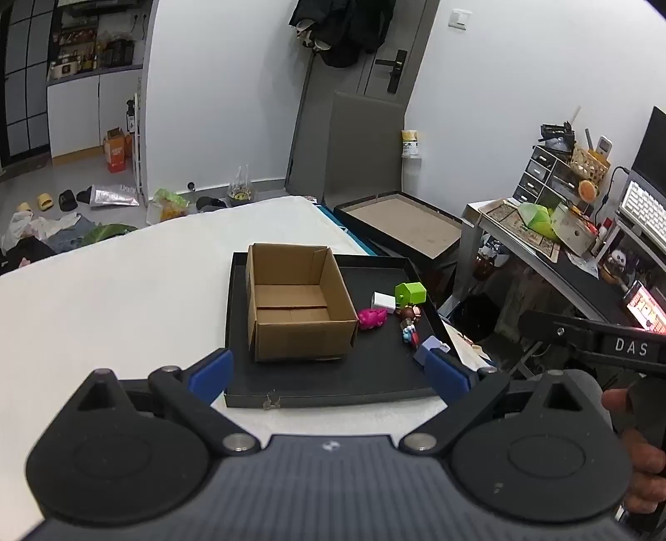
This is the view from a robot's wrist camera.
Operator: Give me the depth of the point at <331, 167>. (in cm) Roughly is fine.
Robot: approximately 105 cm
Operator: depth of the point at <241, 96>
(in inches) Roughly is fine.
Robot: approximately 59 in
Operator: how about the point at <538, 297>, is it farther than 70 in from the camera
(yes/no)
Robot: no
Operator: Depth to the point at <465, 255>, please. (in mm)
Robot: approximately 771 mm
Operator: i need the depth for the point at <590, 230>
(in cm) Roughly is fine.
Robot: approximately 54 cm
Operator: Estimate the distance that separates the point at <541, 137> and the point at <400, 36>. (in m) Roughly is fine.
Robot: approximately 0.78 m
